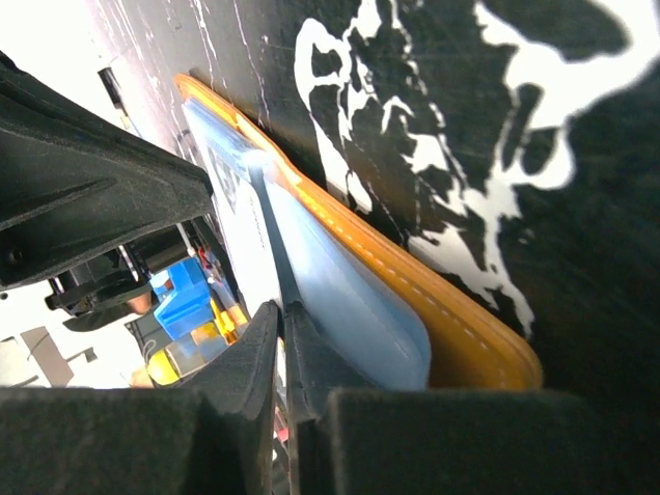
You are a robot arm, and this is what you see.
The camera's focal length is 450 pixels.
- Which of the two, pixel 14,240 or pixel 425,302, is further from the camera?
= pixel 14,240
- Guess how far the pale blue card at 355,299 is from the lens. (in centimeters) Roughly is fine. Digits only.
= 10
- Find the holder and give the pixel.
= 469,341
